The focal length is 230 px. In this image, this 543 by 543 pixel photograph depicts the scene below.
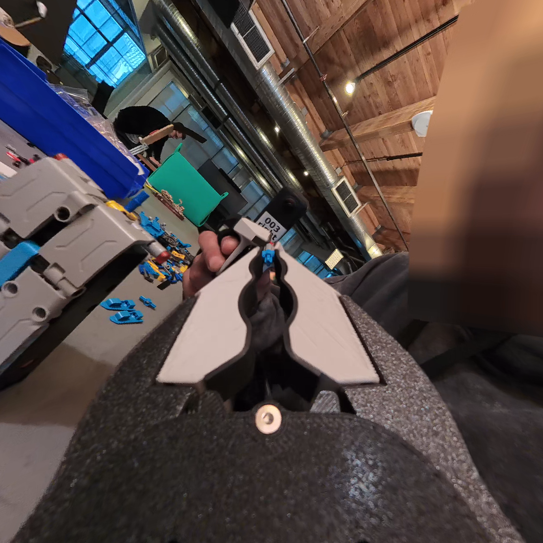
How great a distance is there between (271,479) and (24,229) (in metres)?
0.139

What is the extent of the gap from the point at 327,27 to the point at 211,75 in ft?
9.974

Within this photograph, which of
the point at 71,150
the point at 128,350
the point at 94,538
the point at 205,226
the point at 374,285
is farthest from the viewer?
the point at 205,226

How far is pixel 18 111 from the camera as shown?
40.5 centimetres

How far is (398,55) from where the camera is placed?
238.2cm

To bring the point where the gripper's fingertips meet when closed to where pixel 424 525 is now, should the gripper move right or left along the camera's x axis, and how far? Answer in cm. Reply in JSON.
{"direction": "right", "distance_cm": 2.6}

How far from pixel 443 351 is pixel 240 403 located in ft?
0.786

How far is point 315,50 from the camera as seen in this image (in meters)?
2.757

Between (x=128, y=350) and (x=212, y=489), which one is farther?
(x=128, y=350)

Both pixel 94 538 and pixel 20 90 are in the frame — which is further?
pixel 20 90

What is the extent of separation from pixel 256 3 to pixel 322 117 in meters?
1.747

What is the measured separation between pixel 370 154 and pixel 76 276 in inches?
181.26

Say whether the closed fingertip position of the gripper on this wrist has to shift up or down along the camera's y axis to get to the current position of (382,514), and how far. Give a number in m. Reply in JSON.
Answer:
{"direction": "down", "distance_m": 0.056}

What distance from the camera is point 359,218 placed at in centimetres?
439.7

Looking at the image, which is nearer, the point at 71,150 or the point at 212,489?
the point at 212,489

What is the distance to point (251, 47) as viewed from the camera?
2.879 metres

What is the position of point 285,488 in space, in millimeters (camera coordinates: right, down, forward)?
(3, 40, 42)

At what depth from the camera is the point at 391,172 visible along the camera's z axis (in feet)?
12.477

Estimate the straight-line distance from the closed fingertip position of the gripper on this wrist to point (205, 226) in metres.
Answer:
3.434

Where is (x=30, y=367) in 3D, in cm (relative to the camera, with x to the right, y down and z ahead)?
(-13.7, 5.5, 13.0)

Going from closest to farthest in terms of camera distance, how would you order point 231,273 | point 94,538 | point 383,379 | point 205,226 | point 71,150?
point 94,538
point 383,379
point 231,273
point 71,150
point 205,226

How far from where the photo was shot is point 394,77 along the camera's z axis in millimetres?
2666

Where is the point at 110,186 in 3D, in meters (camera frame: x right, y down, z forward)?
(-0.345, -0.182, 0.487)

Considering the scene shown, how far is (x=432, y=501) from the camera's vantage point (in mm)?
40

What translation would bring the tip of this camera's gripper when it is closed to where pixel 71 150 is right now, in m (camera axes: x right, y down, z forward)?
(-0.392, -0.222, 0.293)

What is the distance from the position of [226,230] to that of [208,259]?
3.9cm

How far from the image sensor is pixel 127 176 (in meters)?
0.486
